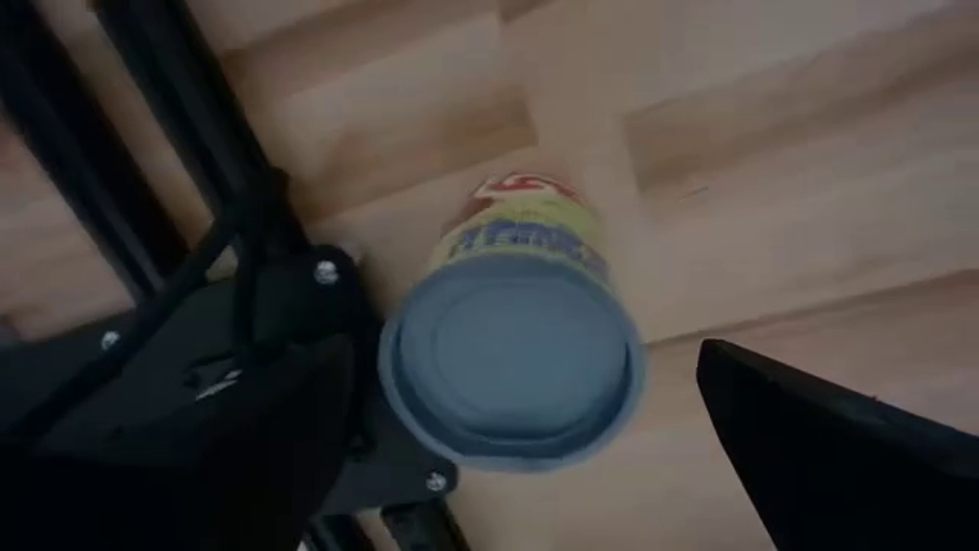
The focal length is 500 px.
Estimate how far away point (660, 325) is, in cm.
20.7
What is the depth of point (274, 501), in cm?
7.5
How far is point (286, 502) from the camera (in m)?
0.078
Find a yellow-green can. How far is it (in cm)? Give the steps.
Position in the image: (513, 360)
Endpoints: (431, 273), (634, 407)
Apparent size = √((634 − 431)² + (407 − 273)²) = 243 px
True size ≈ 6.1 cm
Distance = focal length × true size ÷ apparent size = 500 × 6.1 ÷ 243 = 12.6 cm
